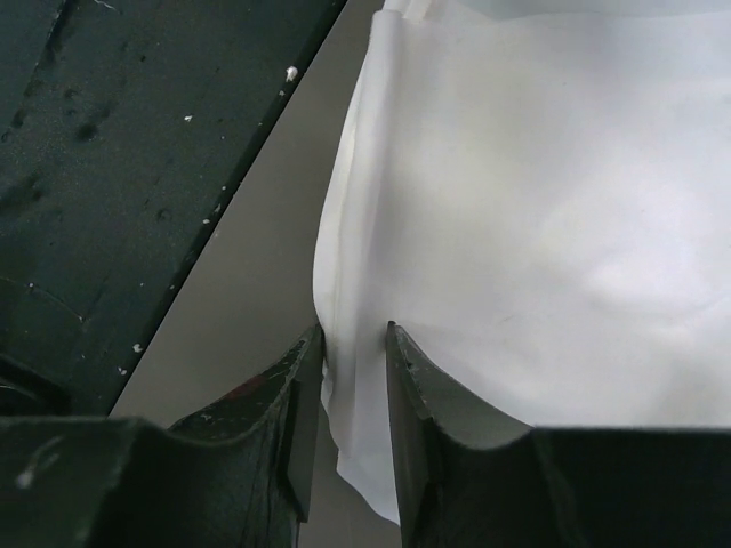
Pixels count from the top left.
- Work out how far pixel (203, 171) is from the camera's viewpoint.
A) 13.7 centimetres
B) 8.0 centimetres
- A) 13.7 centimetres
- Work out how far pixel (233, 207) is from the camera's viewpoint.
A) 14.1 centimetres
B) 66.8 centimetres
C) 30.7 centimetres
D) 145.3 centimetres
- A) 14.1 centimetres
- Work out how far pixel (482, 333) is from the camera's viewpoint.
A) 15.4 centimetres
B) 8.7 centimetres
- A) 15.4 centimetres
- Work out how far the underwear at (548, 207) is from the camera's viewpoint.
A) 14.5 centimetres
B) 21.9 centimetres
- A) 14.5 centimetres
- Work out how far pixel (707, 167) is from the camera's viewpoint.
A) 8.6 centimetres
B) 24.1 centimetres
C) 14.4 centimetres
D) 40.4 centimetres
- C) 14.4 centimetres
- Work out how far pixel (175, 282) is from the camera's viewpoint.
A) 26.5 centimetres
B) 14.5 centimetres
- B) 14.5 centimetres
